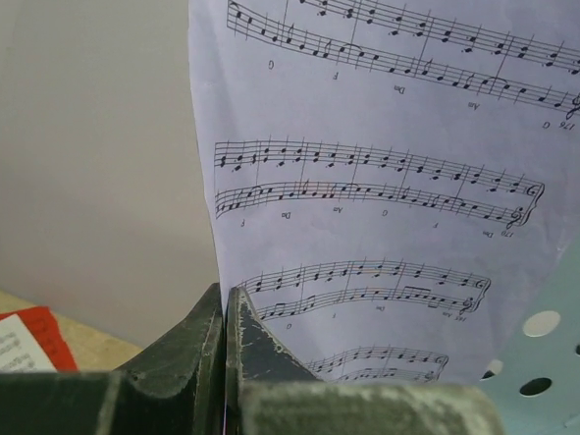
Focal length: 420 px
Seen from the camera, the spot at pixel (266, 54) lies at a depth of 14.2 cm.
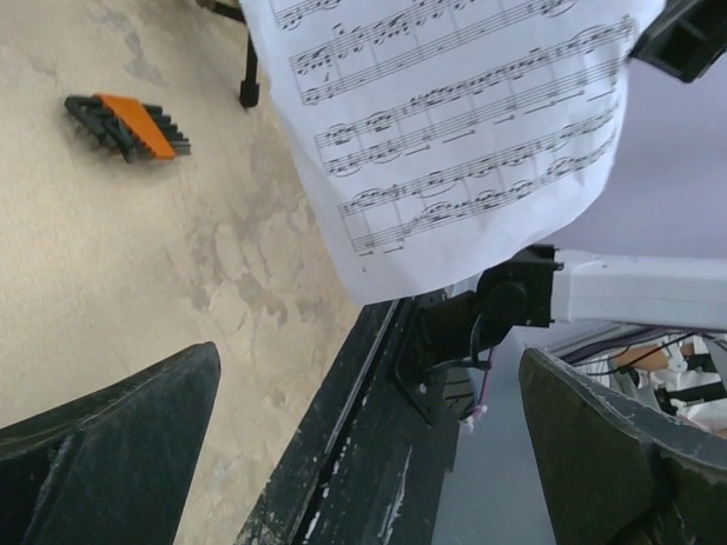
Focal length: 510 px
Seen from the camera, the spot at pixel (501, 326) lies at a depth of 46.5 cm.
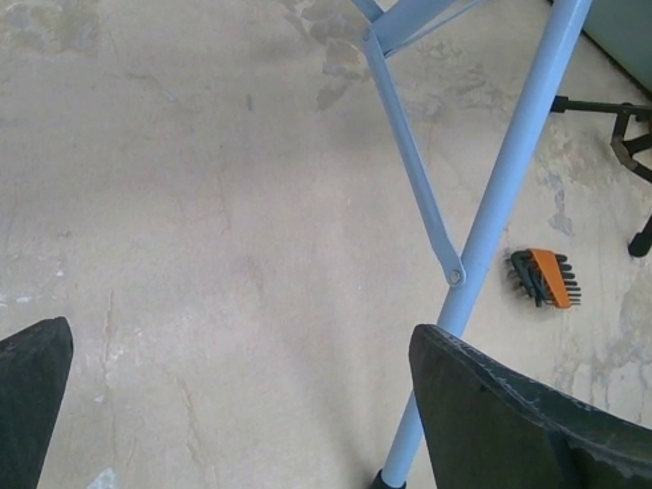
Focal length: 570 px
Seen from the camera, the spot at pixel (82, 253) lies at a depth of 28.1 cm.
